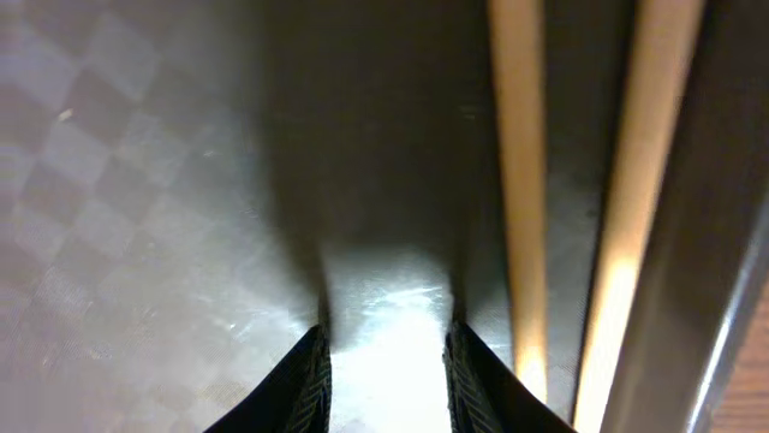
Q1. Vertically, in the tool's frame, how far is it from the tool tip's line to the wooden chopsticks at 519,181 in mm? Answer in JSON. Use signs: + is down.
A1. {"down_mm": -44}

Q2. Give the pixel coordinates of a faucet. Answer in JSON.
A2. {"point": null}

